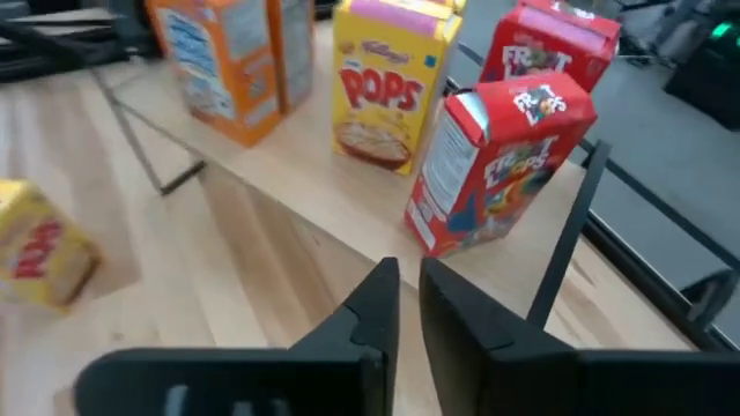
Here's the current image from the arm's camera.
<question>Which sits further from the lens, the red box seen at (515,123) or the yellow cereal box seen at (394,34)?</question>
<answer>The yellow cereal box.</answer>
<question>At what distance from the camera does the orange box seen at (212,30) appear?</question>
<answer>23.3 cm.</answer>
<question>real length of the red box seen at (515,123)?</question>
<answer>13.2 cm.</answer>
